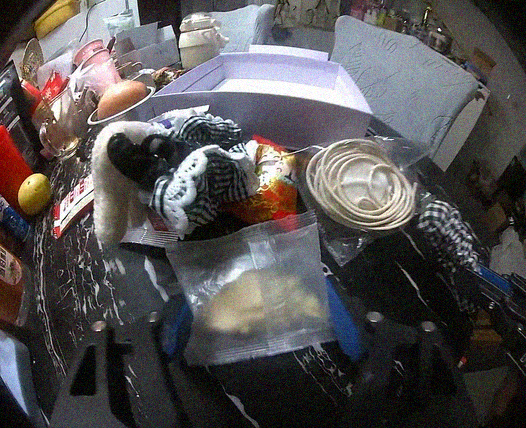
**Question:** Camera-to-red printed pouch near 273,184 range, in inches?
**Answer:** 4.8

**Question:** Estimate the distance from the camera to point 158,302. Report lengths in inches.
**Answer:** 4.5

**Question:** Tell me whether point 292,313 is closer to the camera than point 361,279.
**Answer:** yes

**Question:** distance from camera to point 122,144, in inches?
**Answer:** 2.5

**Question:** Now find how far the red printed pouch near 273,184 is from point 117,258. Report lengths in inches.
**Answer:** 5.4

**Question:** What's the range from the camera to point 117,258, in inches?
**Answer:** 5.2

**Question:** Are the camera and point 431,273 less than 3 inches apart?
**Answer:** no

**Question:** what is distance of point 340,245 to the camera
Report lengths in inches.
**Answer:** 5.2

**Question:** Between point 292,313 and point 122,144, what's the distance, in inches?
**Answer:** 4.6

